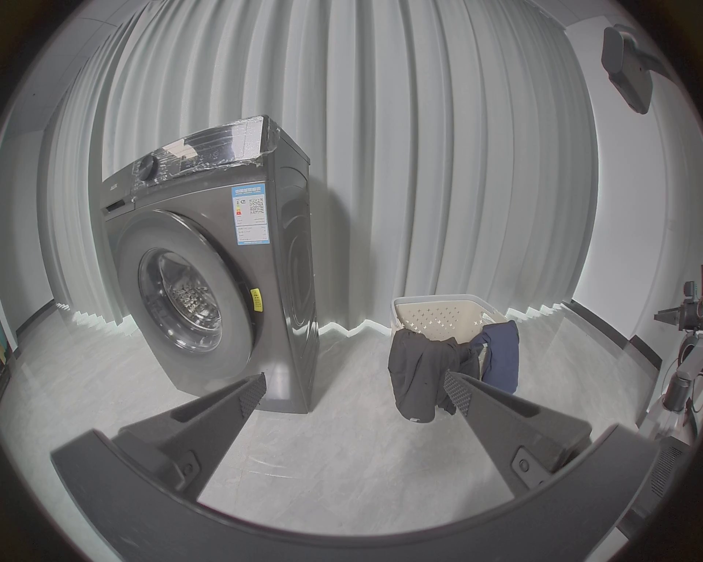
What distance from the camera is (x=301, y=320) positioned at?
546 mm

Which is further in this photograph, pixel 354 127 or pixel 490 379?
pixel 354 127

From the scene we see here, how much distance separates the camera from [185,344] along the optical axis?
43.4 centimetres

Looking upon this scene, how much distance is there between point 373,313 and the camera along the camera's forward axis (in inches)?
42.57

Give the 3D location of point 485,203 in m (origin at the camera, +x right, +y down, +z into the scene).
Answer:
(0.723, -0.415, 0.853)

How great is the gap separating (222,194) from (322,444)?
723mm

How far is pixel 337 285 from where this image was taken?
3.206ft

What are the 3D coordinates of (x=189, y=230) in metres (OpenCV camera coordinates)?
(-0.292, -0.092, 0.277)

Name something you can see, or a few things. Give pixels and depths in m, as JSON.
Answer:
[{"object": "basket", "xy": [446, 314], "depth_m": 0.706}]

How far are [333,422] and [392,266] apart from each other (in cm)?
71.1

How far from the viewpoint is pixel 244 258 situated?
0.345m

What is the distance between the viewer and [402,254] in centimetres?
87.8

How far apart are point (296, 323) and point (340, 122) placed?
31.95 inches

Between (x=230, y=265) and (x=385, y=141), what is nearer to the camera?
(x=230, y=265)

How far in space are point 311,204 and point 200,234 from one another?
56.2 cm

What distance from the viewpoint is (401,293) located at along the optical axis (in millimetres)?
963

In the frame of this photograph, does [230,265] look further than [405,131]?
No

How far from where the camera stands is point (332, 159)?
2.474ft
